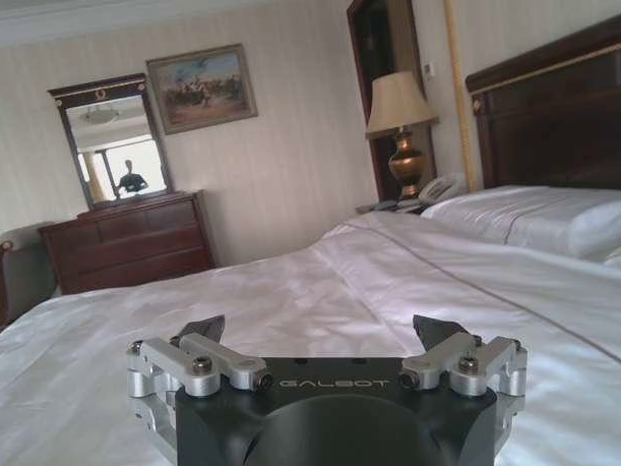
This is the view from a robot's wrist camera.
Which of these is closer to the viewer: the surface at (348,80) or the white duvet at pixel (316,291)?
It looks like the white duvet at pixel (316,291) is nearer.

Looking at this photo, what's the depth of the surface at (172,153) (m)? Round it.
Roughly 3.38 m.

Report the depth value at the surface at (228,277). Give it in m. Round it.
Roughly 1.48 m.

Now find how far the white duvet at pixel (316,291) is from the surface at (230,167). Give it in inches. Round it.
Looks like 103 in.

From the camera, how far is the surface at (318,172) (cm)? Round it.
It's 364 cm away.

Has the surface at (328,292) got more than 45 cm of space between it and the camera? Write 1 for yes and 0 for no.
1

